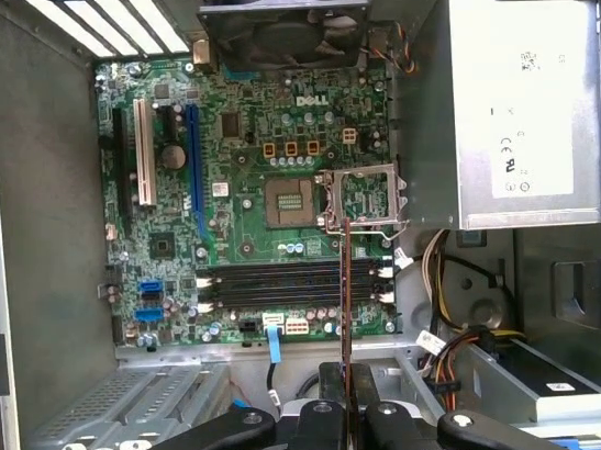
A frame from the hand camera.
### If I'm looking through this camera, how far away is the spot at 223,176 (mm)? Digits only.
372

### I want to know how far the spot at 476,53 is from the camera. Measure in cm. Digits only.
22.3

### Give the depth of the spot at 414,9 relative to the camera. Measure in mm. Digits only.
275

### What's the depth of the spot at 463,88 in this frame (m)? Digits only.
0.224

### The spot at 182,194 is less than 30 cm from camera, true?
No

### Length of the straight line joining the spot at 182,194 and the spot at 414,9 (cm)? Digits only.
22.7

